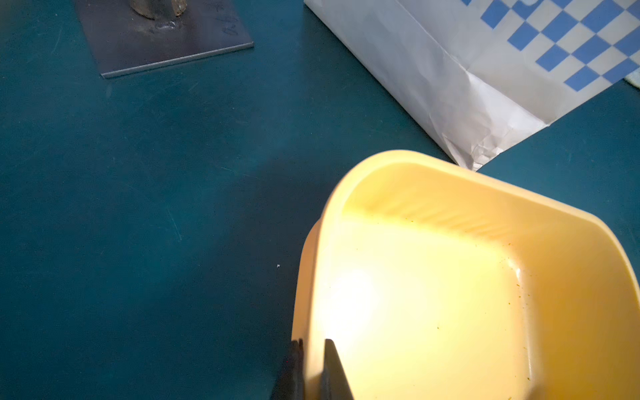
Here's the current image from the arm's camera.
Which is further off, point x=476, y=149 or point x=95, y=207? point x=476, y=149
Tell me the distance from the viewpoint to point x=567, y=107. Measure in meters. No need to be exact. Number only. 0.16
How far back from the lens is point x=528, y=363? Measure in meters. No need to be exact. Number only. 0.18
